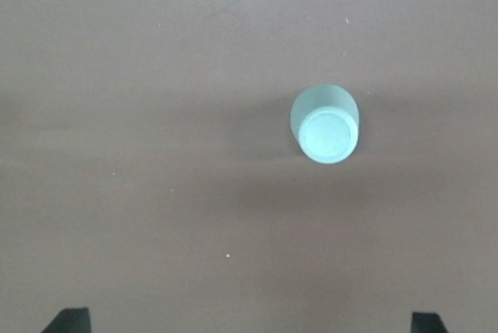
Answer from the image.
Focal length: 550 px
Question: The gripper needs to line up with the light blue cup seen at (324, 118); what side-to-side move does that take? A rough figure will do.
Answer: It comes to 4 centimeters right.

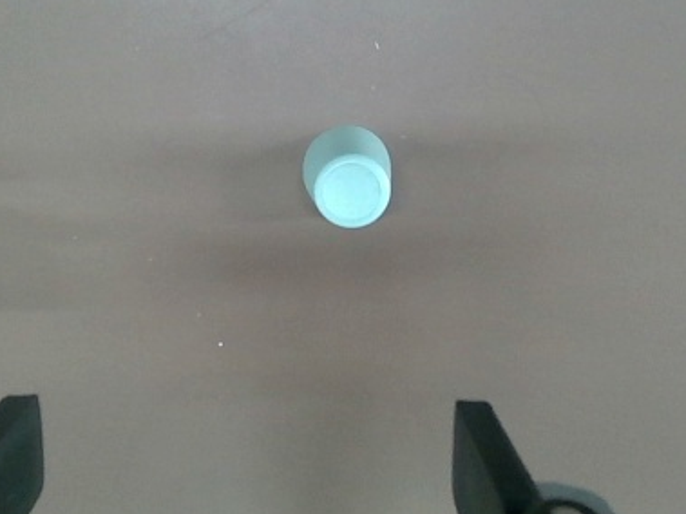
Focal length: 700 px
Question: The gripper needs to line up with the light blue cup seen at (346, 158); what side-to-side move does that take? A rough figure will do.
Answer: It comes to 5 centimeters right.

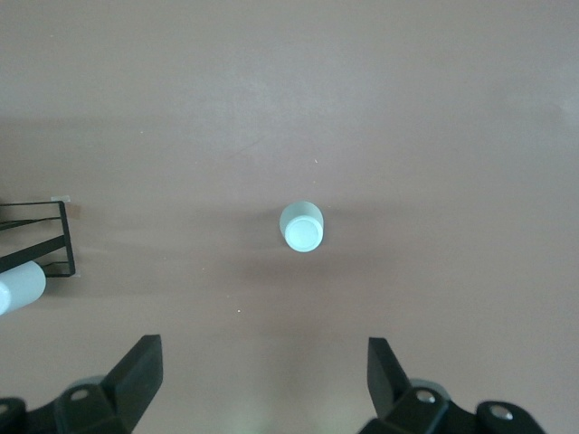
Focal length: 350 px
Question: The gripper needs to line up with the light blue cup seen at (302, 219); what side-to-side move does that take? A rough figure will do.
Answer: It comes to 3 centimeters right.

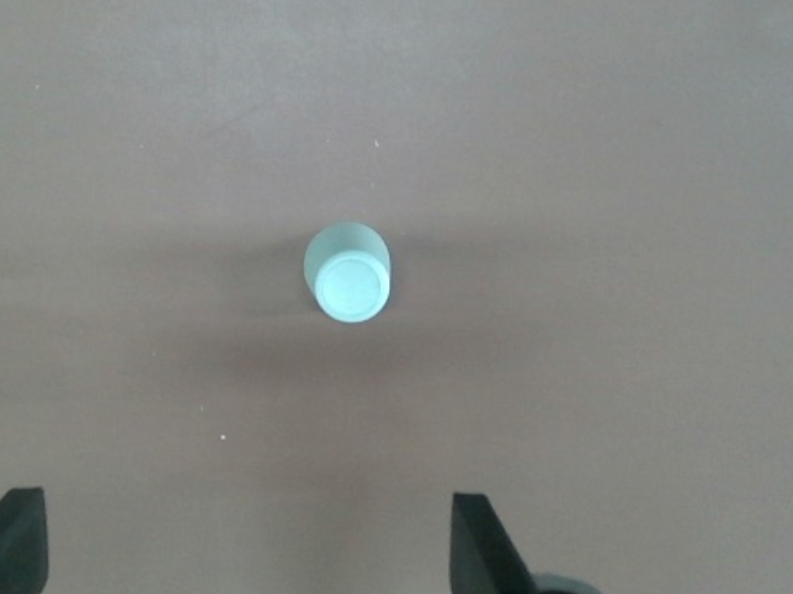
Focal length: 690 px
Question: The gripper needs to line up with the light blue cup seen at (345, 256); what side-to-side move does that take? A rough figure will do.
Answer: It comes to 5 centimeters right.

